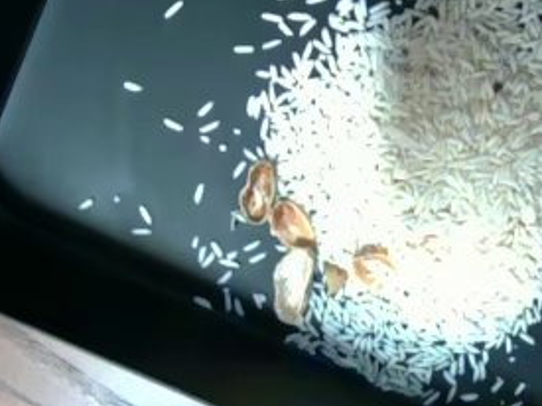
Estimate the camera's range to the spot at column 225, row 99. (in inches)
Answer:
8.4in
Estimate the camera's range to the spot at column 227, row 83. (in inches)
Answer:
8.4in
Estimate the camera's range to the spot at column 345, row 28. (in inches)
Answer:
8.0in
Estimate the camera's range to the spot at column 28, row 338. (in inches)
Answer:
9.6in
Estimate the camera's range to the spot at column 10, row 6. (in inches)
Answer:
8.2in
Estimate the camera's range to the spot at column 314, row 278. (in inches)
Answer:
8.6in
